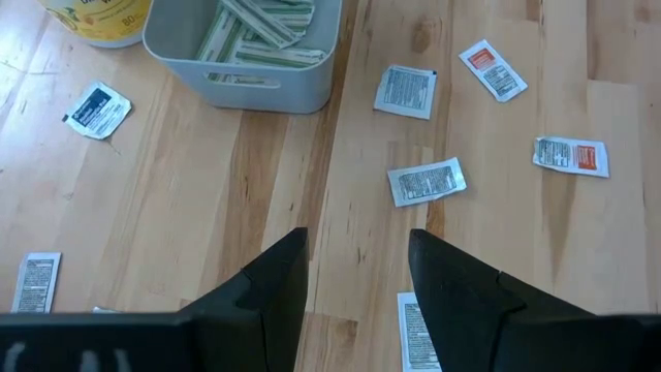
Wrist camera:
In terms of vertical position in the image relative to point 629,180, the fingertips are further down.
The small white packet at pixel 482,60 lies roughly 11.0 inches from the fingertips.
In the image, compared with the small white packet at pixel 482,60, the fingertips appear lower.
